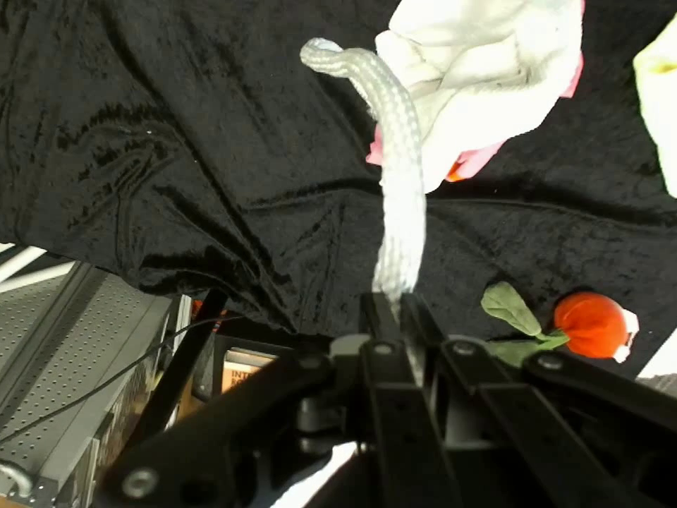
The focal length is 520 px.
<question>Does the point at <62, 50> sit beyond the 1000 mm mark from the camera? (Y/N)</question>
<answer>N</answer>
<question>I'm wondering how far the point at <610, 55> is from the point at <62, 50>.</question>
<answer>611 mm</answer>
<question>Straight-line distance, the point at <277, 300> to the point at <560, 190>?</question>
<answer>390 mm</answer>
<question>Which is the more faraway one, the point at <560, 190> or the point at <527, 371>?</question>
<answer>the point at <560, 190></answer>
